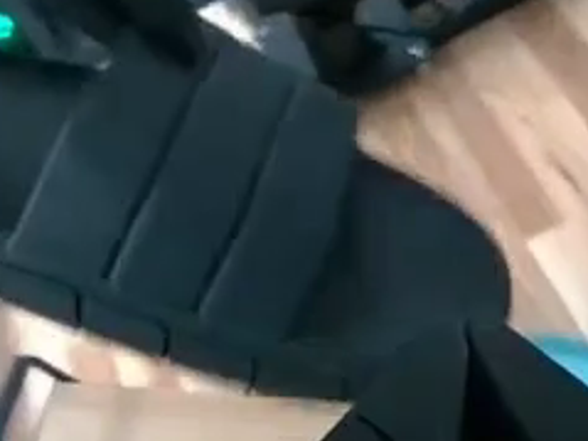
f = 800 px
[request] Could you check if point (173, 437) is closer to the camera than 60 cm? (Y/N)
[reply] Y
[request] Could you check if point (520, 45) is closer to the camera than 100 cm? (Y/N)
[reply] Y
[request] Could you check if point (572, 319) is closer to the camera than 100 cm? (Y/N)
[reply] Y
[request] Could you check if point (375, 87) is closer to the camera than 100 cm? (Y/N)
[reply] Y
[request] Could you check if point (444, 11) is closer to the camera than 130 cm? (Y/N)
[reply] Y
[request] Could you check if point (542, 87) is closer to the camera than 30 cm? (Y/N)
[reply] N
